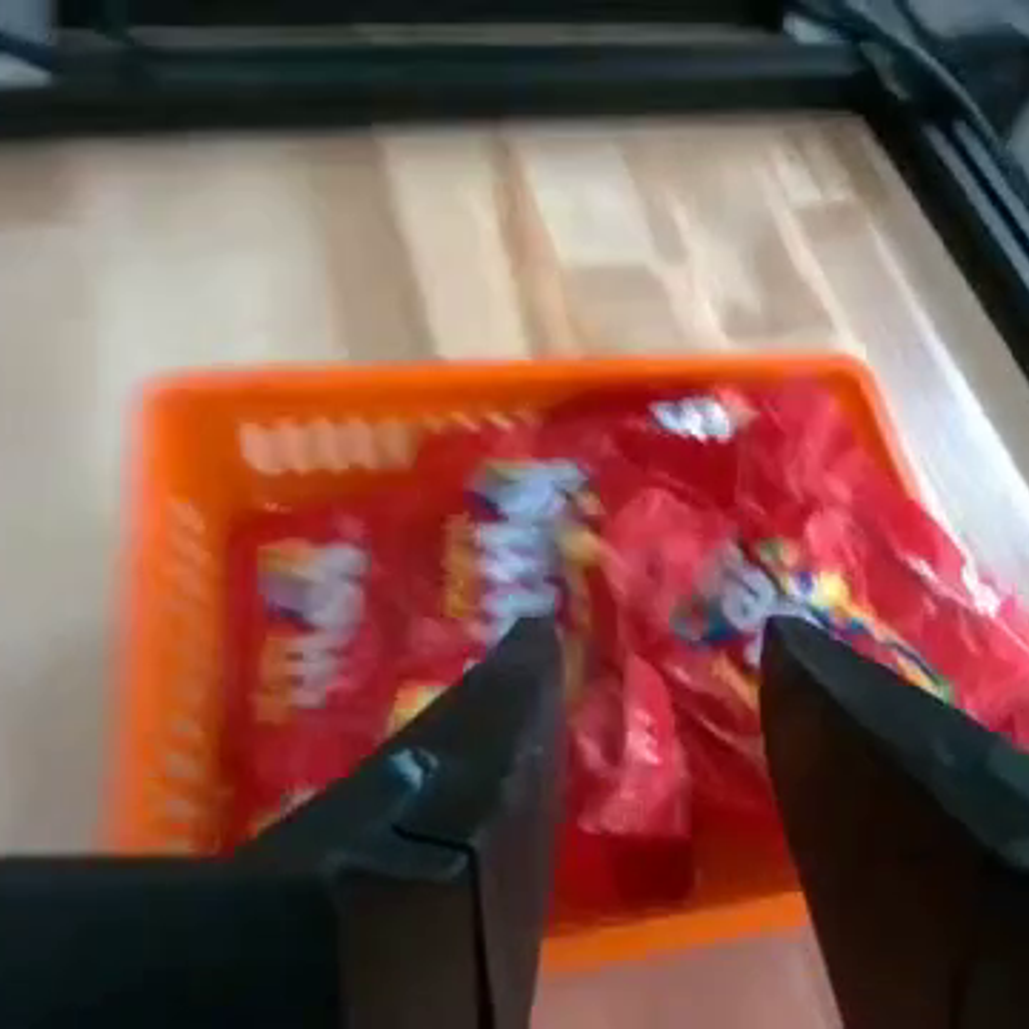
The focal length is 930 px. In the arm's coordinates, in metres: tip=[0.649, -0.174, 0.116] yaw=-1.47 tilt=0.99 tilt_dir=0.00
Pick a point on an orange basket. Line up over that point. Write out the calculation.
Orange basket: at (187, 658)
Going straight down, the gripper lands at: (628, 773)
Gap right in the picture: about -0.073 m
Gap up in the picture: about 0.023 m
Picture right, in the arm's axes = (cos(yaw), sin(yaw)) = (cos(-1.47), sin(-1.47)) = (0.101, -0.995)
Picture up, in the arm's axes = (-sin(yaw), cos(yaw)) = (0.995, 0.101)
Move = gap right * picture right + gap up * picture up = -0.073 * (0.101, -0.995) + 0.023 * (0.995, 0.101) = (0.016, 0.075) m
Goal = tip + move = (0.649, -0.174) + (0.016, 0.075) = (0.665, -0.099) m
Distance to move = sqrt(0.016^2 + 0.075^2) = 0.077 m
Lined up before moving (within 0.02 m)? 0.077 >= 0.02, so no
